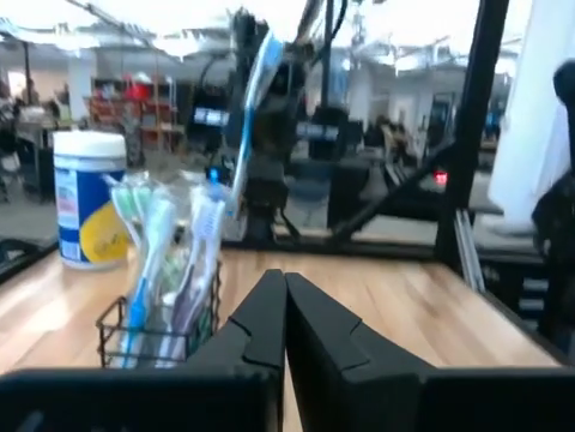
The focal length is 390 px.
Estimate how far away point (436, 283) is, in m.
0.723
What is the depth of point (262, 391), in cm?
3.5
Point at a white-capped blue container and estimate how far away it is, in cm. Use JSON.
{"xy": [89, 151], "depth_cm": 62.1}
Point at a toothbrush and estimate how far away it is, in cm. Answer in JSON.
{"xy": [161, 223], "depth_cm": 30.4}
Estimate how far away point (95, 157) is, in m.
0.626
